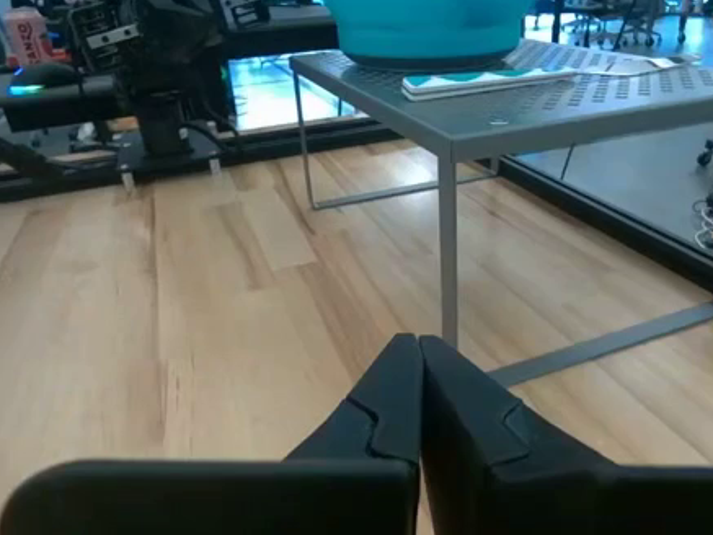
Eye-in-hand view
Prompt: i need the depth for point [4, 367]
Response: Approximately 0.361 meters.

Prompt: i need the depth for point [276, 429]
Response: Approximately 0.296 meters.

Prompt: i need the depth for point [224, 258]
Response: Approximately 0.479 meters.

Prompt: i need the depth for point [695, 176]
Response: Approximately 2.757 meters.

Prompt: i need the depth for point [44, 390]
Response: Approximately 0.338 meters.

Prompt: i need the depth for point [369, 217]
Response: Approximately 0.535 meters.

